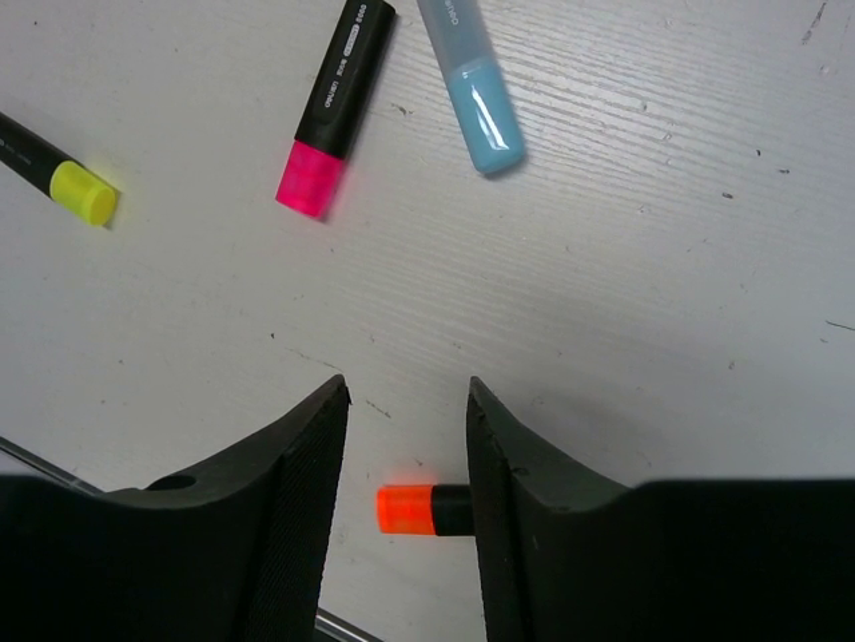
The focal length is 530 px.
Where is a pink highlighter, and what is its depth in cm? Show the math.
Location: (339, 96)
Edge pixels: (310, 96), (362, 114)
Apparent span = √((362 - 310)² + (114 - 96)²) = 55 px
Actual span ≈ 2.6 cm
Depth = focal length · actual span / apparent span = 530 · 2.6 / 55 = 25.1 cm
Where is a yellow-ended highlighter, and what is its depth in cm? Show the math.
Location: (51, 170)
Edge pixels: (39, 188), (63, 154)
Apparent span = √((63 - 39)² + (188 - 154)²) = 42 px
Actual span ≈ 2.5 cm
Depth = focal length · actual span / apparent span = 530 · 2.5 / 42 = 31.5 cm
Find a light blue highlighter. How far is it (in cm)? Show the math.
Location: (470, 70)
Edge pixels: (447, 89), (500, 71)
Apparent span = √((500 - 447)² + (89 - 71)²) = 56 px
Actual span ≈ 2.4 cm
Depth = focal length · actual span / apparent span = 530 · 2.4 / 56 = 22.7 cm
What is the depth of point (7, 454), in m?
0.381
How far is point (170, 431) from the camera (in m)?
0.333
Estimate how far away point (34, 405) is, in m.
0.367
